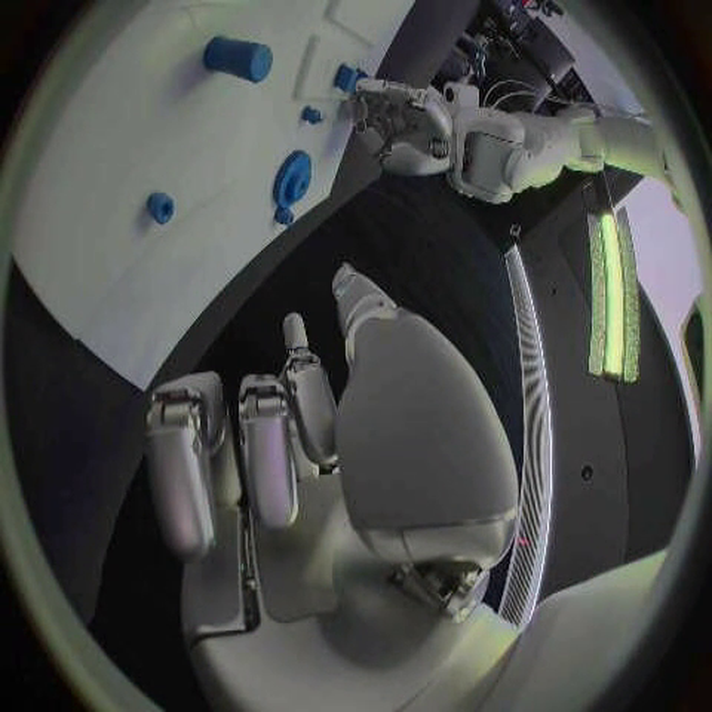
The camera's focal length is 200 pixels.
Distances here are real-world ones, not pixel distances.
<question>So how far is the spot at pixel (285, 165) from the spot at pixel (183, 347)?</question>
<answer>Just about 20.9 cm.</answer>
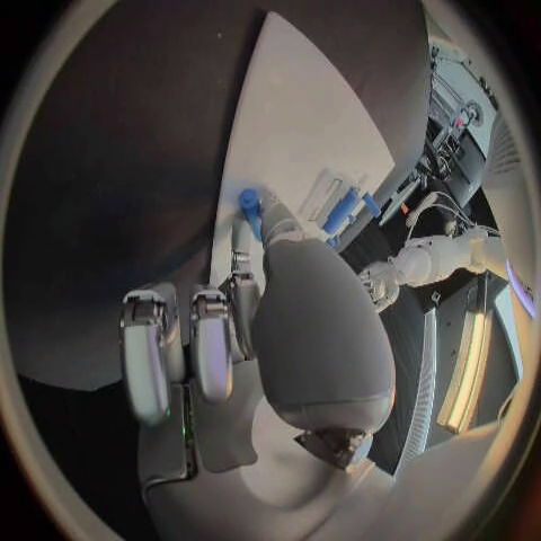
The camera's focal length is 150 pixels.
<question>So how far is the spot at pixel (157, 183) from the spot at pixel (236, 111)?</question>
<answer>Just about 5.8 cm.</answer>
